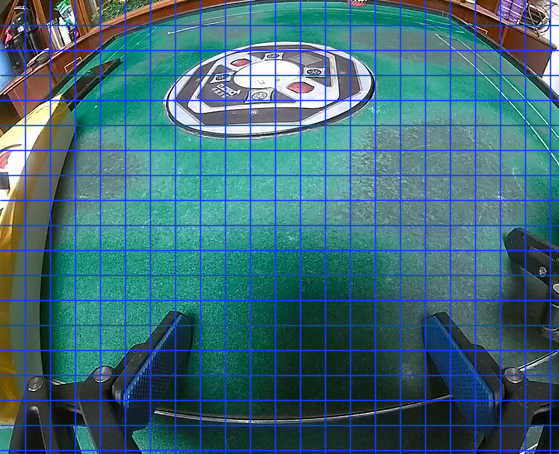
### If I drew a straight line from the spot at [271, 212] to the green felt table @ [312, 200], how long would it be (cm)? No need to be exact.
2

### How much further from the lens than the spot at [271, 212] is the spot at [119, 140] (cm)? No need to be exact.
6

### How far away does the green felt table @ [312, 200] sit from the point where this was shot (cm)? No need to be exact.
15

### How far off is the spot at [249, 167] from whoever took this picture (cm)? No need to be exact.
17

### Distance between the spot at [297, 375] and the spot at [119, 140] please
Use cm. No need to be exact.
22

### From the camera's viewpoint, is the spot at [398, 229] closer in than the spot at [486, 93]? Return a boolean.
True

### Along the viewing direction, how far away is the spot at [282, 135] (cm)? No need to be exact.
18

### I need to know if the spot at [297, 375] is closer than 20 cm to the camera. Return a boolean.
True

